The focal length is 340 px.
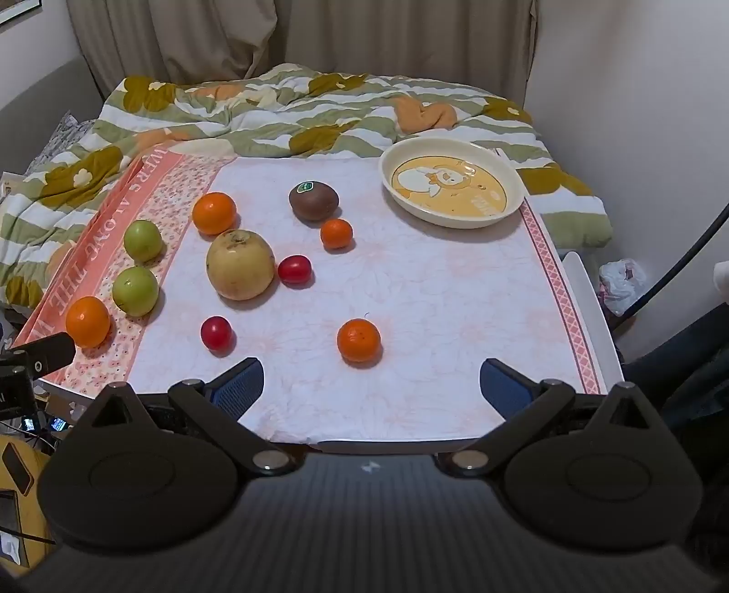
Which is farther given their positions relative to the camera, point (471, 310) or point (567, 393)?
point (471, 310)

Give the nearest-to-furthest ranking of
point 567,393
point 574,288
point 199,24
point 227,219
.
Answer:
point 567,393
point 574,288
point 227,219
point 199,24

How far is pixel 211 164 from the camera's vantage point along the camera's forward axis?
1.671 ft

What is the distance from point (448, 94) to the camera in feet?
3.64

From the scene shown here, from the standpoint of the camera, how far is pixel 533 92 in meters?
1.16

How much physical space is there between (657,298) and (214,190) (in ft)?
3.16

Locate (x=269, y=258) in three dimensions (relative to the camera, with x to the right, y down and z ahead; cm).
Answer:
(-9.6, -2.2, 32.2)

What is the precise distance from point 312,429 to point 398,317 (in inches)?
5.25

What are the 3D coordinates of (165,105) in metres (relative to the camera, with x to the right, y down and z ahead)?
(-0.701, -0.604, 0.906)

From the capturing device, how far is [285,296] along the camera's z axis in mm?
339

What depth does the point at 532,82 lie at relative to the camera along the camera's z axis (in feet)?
3.76

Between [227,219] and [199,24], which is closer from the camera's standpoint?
[227,219]

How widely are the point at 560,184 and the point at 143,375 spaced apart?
30.36 inches

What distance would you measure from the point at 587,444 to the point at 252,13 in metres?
1.53

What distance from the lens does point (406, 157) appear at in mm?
478

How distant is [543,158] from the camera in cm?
82.7

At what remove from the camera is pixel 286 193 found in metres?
0.44

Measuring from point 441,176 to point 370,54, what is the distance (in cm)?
119.0

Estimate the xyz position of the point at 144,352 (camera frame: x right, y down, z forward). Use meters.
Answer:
(-0.232, 0.074, 0.290)

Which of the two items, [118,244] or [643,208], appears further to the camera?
[643,208]

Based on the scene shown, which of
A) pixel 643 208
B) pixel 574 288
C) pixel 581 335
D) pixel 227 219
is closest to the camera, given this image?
pixel 581 335

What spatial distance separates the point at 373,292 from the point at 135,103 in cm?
120.2

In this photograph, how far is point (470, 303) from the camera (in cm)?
33.7
